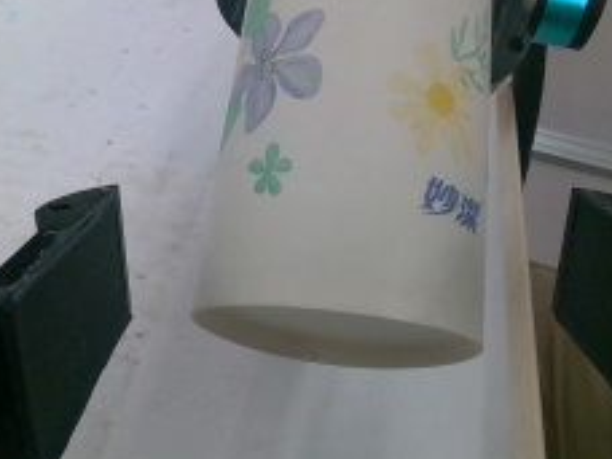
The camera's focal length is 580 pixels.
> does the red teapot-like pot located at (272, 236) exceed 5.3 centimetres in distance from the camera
I don't see a red teapot-like pot.
> Locate the cup and estimate the distance from the camera (centimeters).
(361, 122), 10 centimetres
> Give me the depth of the spot at pixel (229, 382). A rough figure will do. Tell me briefly.
Roughly 22 centimetres from the viewpoint.
